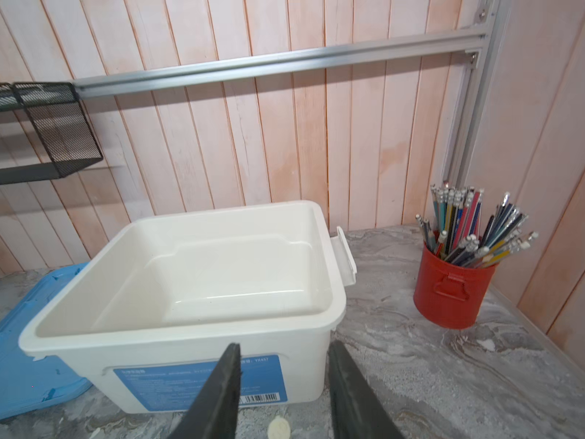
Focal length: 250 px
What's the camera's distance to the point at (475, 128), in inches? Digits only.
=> 19.9
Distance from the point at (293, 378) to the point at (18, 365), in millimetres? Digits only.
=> 471
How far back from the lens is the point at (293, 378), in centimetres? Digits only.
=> 28.2
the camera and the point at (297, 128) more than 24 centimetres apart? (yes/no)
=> yes
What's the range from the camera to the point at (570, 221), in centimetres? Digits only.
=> 37.2
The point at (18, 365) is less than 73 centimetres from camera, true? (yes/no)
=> yes
